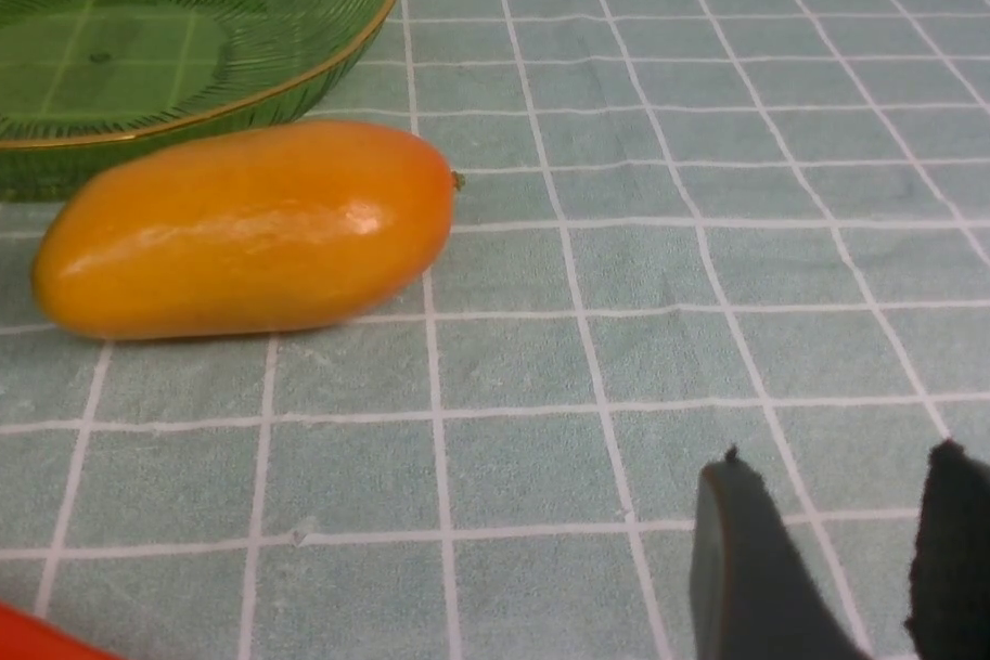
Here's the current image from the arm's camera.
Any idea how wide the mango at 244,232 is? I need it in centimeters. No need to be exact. 6 cm.
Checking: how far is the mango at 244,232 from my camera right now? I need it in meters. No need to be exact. 0.26 m.
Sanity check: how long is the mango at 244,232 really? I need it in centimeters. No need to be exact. 11 cm.
